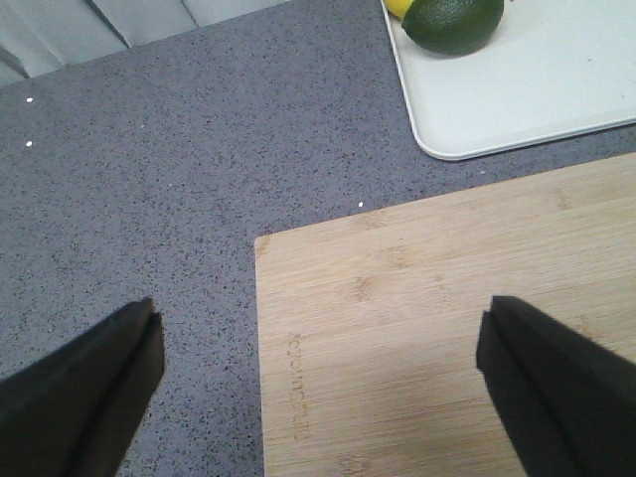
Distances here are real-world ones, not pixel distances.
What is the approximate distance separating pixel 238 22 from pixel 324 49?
128 mm

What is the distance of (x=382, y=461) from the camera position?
0.959 ft

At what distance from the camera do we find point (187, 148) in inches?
19.27

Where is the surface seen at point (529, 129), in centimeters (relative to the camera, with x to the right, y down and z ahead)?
(17.3, -7.1, 40.2)

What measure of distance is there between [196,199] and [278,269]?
0.417 ft

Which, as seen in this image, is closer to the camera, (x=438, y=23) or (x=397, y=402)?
(x=397, y=402)

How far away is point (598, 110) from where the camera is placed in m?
0.40

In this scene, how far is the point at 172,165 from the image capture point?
1.581 ft

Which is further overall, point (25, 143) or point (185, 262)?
point (25, 143)

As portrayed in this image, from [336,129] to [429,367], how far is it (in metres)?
0.23

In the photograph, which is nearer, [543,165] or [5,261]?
[543,165]

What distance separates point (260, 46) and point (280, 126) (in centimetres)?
12.8

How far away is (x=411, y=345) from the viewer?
32.3 centimetres

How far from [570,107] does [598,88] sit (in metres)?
0.03

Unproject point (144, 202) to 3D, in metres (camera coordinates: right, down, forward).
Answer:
(-0.166, -0.014, 0.465)

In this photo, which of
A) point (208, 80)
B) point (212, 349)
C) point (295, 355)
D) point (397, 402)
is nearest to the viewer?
point (397, 402)

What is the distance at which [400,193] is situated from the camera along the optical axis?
1.324ft

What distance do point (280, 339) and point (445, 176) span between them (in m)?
0.19

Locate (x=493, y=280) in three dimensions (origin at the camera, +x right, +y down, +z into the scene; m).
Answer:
(0.119, 0.044, 0.333)

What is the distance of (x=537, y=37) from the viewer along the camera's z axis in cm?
45.4

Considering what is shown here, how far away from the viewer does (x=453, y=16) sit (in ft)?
1.38

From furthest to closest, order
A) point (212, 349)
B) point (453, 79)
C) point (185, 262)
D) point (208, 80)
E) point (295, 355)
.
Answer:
point (208, 80)
point (453, 79)
point (185, 262)
point (212, 349)
point (295, 355)

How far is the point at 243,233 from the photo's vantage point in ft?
1.38
